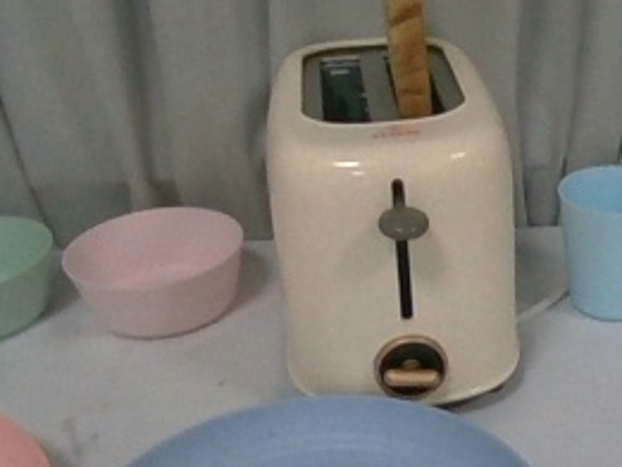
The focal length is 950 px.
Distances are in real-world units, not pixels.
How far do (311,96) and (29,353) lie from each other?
10.02 inches

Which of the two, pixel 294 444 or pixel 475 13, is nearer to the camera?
pixel 294 444

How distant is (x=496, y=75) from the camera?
64.7cm

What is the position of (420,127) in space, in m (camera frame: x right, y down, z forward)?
(0.057, -0.055, 0.493)

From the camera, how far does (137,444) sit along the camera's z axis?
1.794 ft

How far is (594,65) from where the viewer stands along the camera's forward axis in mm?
649

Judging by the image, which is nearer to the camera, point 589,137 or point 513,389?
point 513,389

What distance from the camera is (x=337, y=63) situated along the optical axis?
2.076 feet

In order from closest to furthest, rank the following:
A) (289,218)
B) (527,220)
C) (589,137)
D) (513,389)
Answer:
1. (289,218)
2. (513,389)
3. (589,137)
4. (527,220)

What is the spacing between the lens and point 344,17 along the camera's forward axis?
2.161ft

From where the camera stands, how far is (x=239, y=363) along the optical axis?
2.006 ft

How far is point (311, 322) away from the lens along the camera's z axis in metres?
0.522

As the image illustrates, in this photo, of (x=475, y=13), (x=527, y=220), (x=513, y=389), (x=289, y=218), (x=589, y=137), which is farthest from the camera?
(x=527, y=220)

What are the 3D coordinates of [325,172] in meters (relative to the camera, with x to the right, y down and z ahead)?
(0.008, -0.030, 0.481)

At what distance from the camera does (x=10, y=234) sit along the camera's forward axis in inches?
28.57

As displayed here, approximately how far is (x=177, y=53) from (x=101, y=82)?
0.186ft

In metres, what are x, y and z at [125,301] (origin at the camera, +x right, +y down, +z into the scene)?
(-0.117, 0.044, 0.628)

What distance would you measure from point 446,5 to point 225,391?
0.946 feet

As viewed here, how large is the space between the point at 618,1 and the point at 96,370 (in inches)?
16.44

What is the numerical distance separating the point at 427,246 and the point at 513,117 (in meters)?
0.212

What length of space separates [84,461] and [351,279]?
0.182 m

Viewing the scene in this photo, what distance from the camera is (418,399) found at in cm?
51.6

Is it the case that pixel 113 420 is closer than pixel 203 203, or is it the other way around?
pixel 113 420
